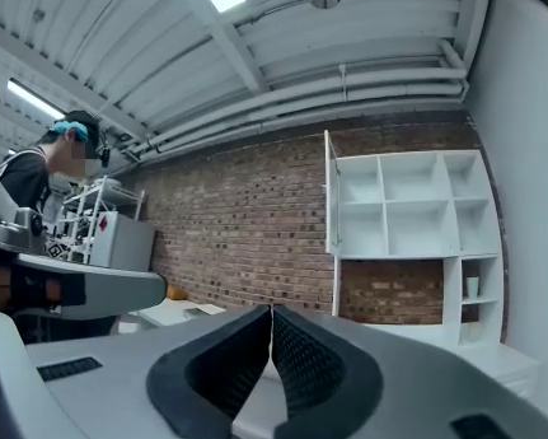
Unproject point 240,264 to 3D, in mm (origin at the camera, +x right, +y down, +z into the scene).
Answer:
(-291, 395, 1669)

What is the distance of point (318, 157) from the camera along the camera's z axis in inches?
64.81

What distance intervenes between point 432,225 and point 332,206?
0.822 m

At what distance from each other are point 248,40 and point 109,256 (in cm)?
243.6

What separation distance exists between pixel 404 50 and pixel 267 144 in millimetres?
1605

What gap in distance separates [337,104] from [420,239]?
4.282 feet

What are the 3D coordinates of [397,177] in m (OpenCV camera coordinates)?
(0.920, -0.304, 1.267)

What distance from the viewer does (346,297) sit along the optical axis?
4.237ft

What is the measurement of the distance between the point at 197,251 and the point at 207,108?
1700 millimetres

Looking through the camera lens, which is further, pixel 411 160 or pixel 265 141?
pixel 265 141

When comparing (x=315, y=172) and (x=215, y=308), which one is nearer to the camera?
(x=215, y=308)

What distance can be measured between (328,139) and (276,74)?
1219 mm

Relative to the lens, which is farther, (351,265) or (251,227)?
(251,227)

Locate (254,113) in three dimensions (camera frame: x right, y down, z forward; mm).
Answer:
(-183, -1007, 1674)

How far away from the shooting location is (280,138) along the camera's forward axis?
1.866 meters

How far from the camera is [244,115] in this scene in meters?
1.745

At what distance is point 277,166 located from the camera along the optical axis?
1782 millimetres

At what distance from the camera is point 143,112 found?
6.898 feet

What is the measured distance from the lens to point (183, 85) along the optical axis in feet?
5.675

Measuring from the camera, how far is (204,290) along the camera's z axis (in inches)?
68.81

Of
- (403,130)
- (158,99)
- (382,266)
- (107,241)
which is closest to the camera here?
(382,266)

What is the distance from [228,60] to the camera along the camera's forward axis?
1.455 m

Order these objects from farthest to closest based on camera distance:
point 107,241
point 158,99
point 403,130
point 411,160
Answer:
1. point 158,99
2. point 107,241
3. point 403,130
4. point 411,160
